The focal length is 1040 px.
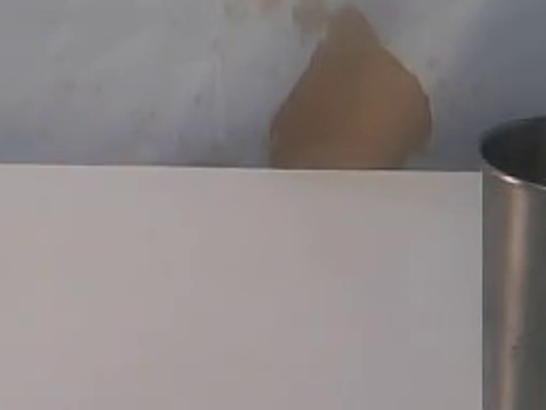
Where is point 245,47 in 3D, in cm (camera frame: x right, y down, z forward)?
(-1.9, -10.2, 68.8)

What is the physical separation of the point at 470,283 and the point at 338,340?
0.09 meters

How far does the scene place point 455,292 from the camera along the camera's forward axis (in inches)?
21.97

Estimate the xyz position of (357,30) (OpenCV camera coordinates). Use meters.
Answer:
(0.052, -0.109, 0.680)

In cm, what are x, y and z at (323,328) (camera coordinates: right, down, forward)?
(2.5, 6.1, 52.4)

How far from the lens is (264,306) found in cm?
54.3

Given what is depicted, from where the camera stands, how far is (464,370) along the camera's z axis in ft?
1.62

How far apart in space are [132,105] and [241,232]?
0.15 meters

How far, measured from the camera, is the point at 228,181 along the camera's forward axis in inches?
27.11

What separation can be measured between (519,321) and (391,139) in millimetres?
316

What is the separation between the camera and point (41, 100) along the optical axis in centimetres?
71.3

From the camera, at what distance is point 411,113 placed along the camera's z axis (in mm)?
709

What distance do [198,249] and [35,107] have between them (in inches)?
7.60

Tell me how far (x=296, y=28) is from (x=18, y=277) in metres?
0.24

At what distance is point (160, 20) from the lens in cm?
68.0

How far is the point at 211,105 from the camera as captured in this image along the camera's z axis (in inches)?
27.97

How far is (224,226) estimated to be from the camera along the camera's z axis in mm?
629
